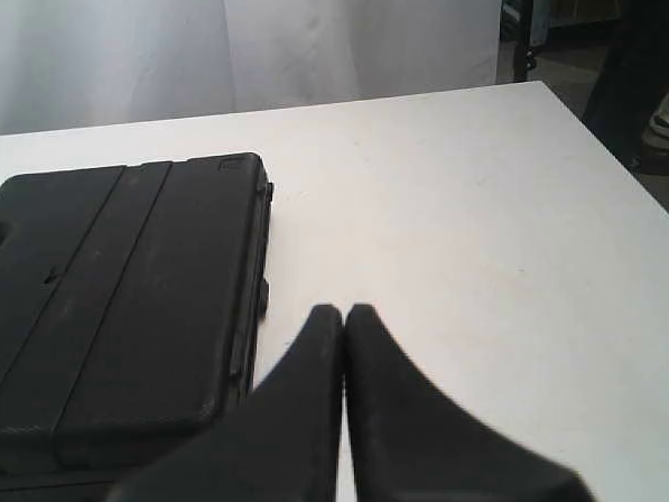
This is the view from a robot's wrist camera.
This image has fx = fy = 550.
the case seen at column 112, row 313 observed depth ... 314mm.
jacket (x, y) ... No jacket in this image.
